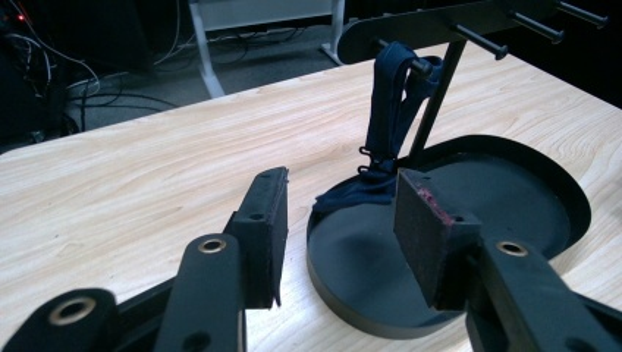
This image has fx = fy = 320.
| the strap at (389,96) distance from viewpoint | 17.6 cm |
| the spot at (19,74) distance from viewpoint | 116.0 cm |
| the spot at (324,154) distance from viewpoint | 39.0 cm |
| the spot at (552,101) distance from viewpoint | 48.6 cm |
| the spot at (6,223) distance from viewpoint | 30.8 cm |
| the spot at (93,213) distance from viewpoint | 32.0 cm |
